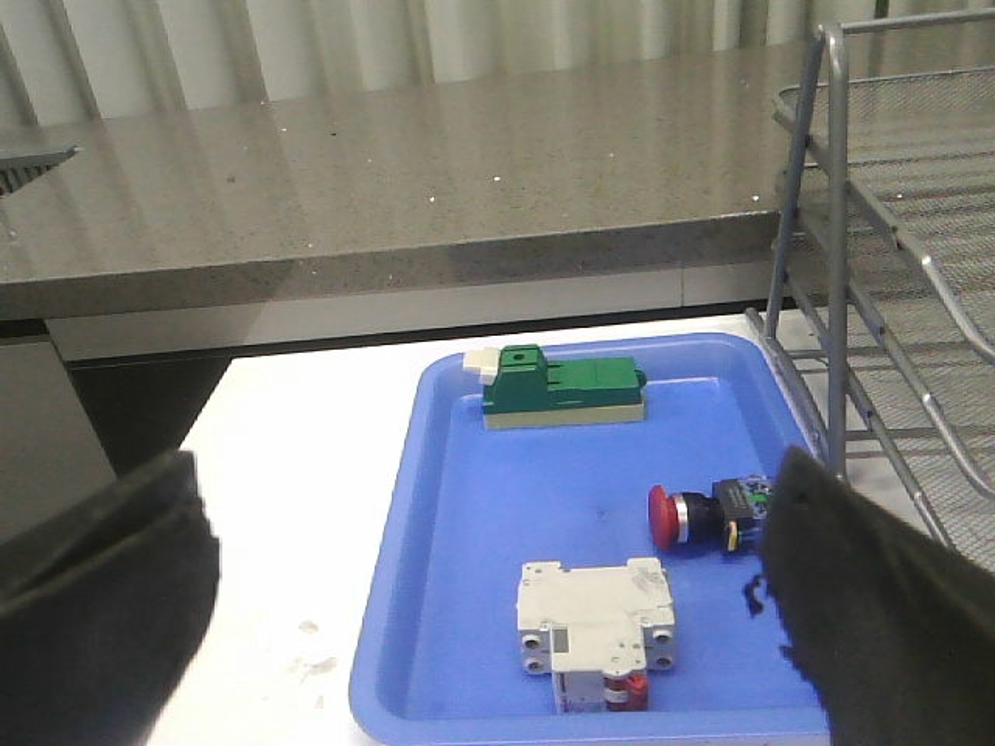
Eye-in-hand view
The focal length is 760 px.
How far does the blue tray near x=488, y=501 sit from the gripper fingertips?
~0.389 meters.
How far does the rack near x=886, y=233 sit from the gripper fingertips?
~0.323 meters.
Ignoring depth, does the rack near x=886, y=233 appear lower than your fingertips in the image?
No.
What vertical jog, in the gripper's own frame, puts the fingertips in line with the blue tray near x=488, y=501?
0.200 meters down.
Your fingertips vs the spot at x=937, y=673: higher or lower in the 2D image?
Higher.
